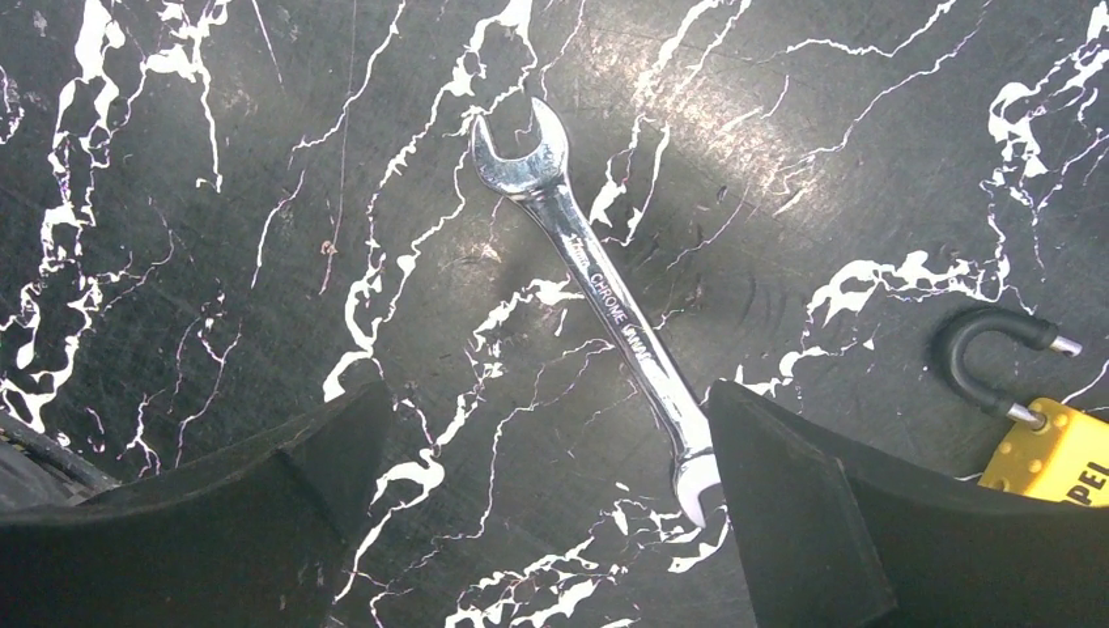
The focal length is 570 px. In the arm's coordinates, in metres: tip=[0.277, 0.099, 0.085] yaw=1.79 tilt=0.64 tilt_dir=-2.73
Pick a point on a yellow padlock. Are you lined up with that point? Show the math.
Yellow padlock: at (1057, 453)
Spot straight below the gripper: (557, 321)
Gap right in the picture ≈ 0.167 m
Gap up in the picture ≈ -0.034 m
Picture right, in the arm's axes = (cos(yaw), sin(yaw)) = (cos(1.79), sin(1.79)) = (-0.217, 0.976)
Picture up, in the arm's axes = (-sin(yaw), cos(yaw)) = (-0.976, -0.217)
Move = gap right · picture right + gap up · picture up = 0.167 · (-0.217, 0.976) + (-0.034) · (-0.976, -0.217) = (-0.003, 0.170) m
New position = tip + move = (0.277, 0.099) + (-0.003, 0.170) = (0.274, 0.269) m
Distance to move = √((-0.003)² + 0.170²) = 0.170 m
Lined up (within 0.02 m)? 0.170 ≥ 0.02, so no
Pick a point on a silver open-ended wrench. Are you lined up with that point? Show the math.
Silver open-ended wrench: at (589, 283)
Spot straight below the gripper: (557, 321)
Gap right in the picture ≈ 0.012 m
Gap up in the picture ≈ 0.015 m
Picture right, in the arm's axes = (cos(yaw), sin(yaw)) = (cos(1.79), sin(1.79)) = (-0.217, 0.976)
Picture up, in the arm's axes = (-sin(yaw), cos(yaw)) = (-0.976, -0.217)
Move = gap right · picture right + gap up · picture up = 0.012 · (-0.217, 0.976) + 0.015 · (-0.976, -0.217) = (-0.017, 0.008) m
New position = tip + move = (0.277, 0.099) + (-0.017, 0.008) = (0.260, 0.107) m
Distance to move = √((-0.017)² + 0.008²) = 0.019 m
Lined up (within 0.02 m)? 0.019 < 0.02, so yes
